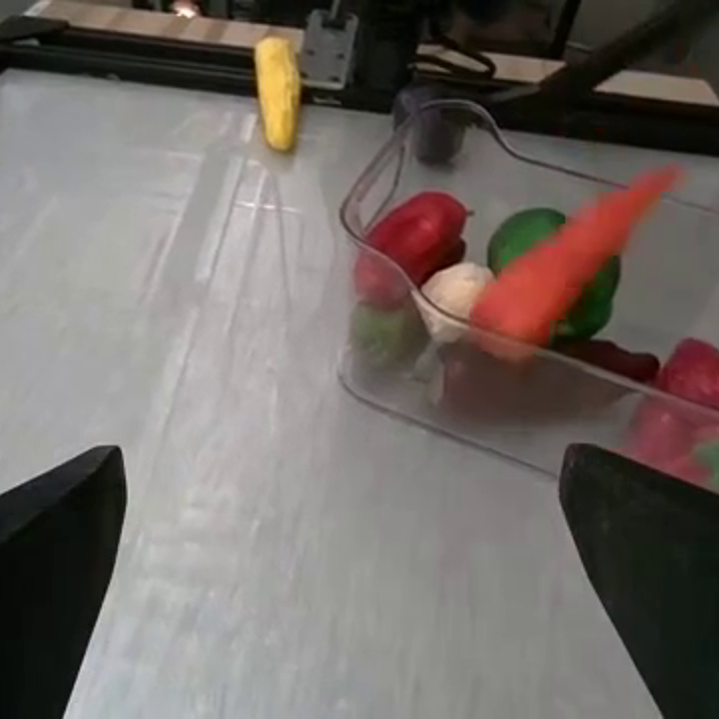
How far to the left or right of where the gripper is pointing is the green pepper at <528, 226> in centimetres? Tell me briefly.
Maybe 12.1 centimetres to the right.

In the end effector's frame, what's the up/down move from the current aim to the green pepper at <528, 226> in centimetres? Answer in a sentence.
I'd say 0.7 centimetres up.

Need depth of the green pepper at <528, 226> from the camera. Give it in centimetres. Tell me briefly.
35.0 centimetres.

